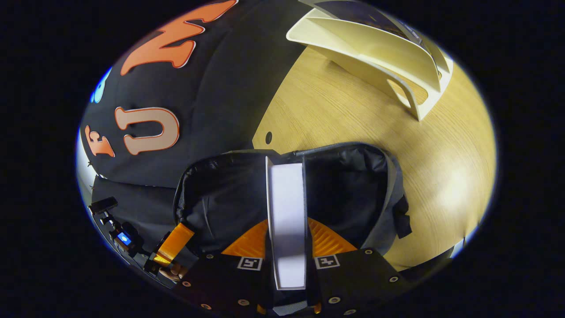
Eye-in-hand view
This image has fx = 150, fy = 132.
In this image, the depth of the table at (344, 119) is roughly 28.0 centimetres.
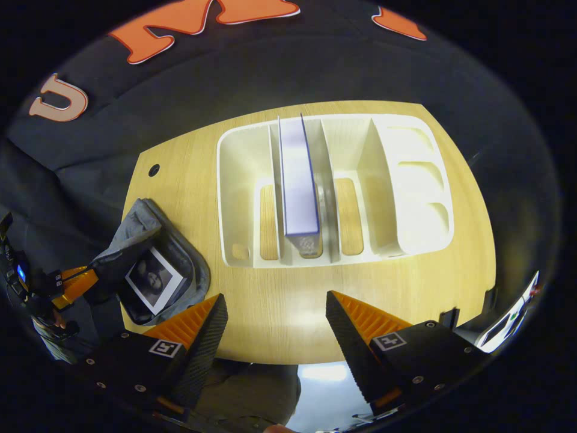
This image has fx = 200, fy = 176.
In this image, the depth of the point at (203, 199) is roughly 46.0 centimetres.
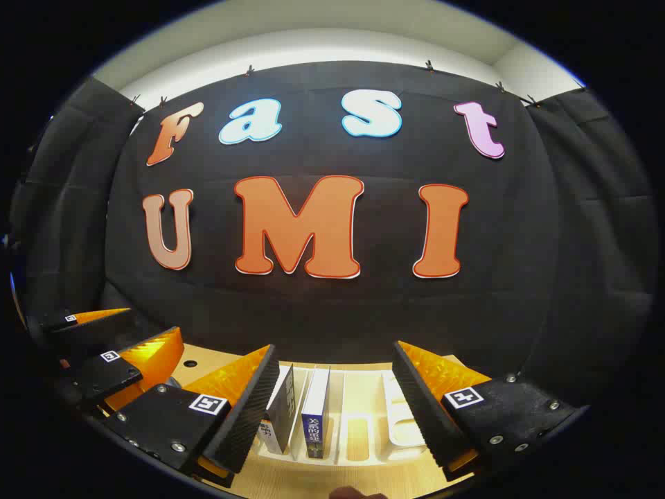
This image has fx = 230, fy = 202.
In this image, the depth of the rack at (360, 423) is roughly 37.1 centimetres.
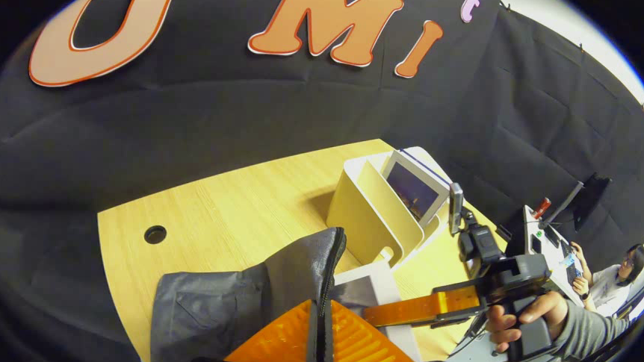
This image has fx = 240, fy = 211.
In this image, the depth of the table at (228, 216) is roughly 55.5 centimetres.
